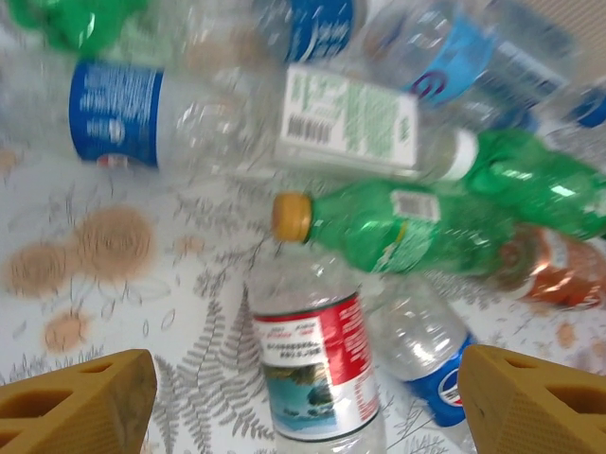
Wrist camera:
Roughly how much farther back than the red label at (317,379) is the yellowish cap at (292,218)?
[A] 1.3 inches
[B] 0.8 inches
A
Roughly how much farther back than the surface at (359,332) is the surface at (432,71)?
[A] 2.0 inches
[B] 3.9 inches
A
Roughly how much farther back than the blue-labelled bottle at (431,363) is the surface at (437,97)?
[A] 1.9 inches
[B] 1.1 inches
A
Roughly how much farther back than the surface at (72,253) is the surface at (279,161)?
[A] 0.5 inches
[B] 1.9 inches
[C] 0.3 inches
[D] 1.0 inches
B
